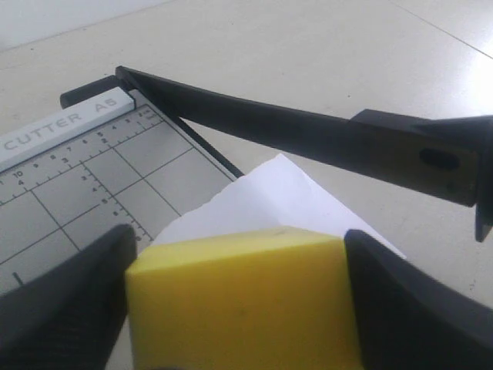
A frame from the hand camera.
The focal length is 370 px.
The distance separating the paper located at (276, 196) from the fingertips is eleven centimetres.
